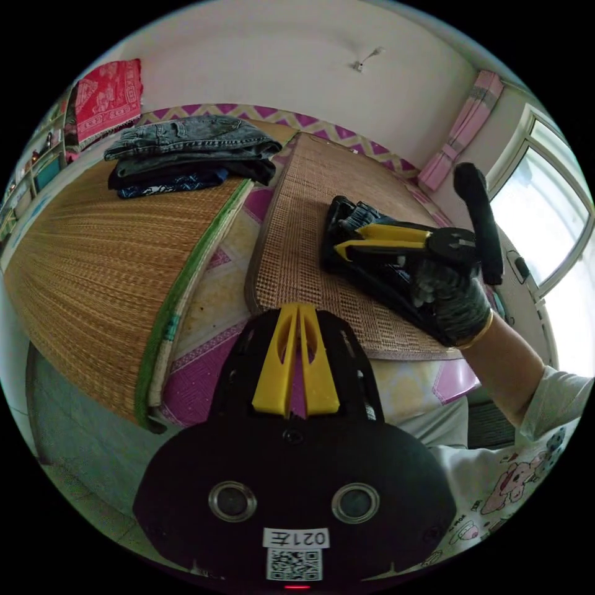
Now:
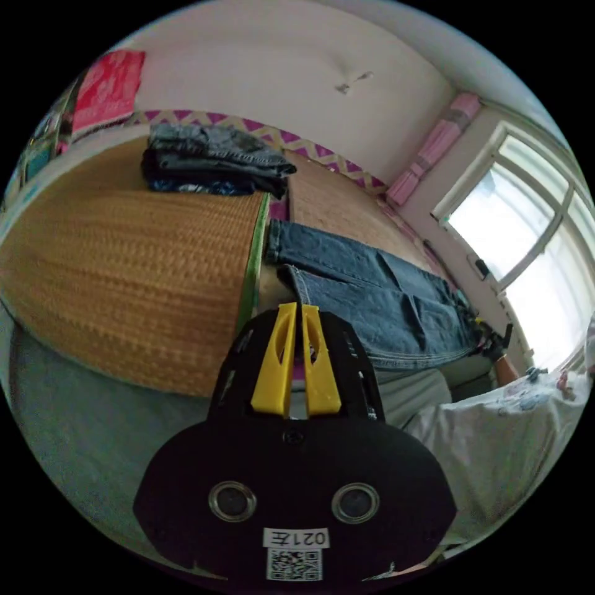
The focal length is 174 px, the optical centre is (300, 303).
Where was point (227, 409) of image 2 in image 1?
on the gripper
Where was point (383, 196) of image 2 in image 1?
[414, 180]
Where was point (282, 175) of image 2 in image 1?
[263, 155]
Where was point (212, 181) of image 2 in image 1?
[176, 177]
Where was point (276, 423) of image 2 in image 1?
on the gripper
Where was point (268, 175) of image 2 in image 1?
[244, 158]
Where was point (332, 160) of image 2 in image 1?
[355, 141]
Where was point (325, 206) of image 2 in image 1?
[331, 189]
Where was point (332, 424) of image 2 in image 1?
on the gripper
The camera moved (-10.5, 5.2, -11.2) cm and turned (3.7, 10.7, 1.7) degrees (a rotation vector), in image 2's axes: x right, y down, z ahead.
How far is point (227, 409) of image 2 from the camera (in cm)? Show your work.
Same point in image 1: it moves with the camera, so can't triangulate
Depth by eye ≈ 5.7 cm
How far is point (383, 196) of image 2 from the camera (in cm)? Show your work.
Same point in image 1: (414, 180)
Lens distortion: too large to triangulate
Depth by eye ≈ 202.4 cm
